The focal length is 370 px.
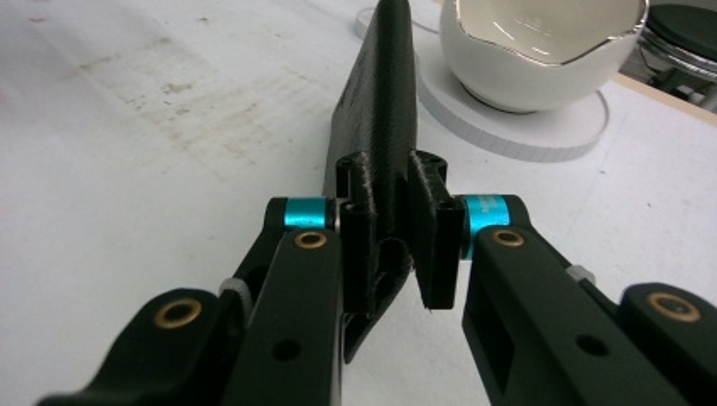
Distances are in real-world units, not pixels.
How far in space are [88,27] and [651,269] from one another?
475 mm

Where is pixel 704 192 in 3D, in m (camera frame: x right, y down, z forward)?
(0.266, -0.008, 0.281)

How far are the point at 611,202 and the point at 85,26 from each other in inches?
17.99

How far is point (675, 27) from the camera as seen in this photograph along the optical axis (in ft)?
2.780

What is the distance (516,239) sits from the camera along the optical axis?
77mm

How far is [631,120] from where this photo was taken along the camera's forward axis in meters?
0.333

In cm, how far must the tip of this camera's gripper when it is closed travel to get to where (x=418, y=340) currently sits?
9.4

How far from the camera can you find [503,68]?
24.5cm

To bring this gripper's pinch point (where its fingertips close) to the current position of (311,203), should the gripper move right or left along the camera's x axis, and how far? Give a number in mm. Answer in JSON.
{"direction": "left", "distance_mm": 20}

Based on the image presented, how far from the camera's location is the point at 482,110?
11.47 inches

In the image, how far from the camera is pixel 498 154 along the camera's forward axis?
0.915 feet

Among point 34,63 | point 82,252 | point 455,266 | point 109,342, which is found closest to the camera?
point 455,266

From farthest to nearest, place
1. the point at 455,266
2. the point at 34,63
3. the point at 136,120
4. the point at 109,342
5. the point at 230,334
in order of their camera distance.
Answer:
the point at 34,63 → the point at 136,120 → the point at 109,342 → the point at 455,266 → the point at 230,334

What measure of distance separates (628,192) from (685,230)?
0.042 m

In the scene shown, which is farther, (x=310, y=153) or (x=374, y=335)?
(x=310, y=153)

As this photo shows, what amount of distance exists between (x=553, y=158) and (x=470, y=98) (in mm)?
79

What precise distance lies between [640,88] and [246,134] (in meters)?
0.445

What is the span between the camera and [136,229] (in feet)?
0.660

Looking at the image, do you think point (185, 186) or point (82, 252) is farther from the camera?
point (185, 186)

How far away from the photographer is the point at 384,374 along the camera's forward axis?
0.552ft

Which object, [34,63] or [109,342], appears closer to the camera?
[109,342]

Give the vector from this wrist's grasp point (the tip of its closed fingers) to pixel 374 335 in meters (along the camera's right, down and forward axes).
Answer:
(-0.001, 0.058, 0.067)

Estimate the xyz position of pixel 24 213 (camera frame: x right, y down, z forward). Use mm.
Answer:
(-182, 6, 199)

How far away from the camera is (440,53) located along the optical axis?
34.4 centimetres

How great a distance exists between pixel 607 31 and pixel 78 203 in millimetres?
369

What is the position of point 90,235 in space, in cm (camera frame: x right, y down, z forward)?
(-14.3, 1.8, 19.5)

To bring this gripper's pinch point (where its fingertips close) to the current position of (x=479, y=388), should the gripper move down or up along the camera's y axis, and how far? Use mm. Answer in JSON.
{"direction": "down", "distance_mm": 79}
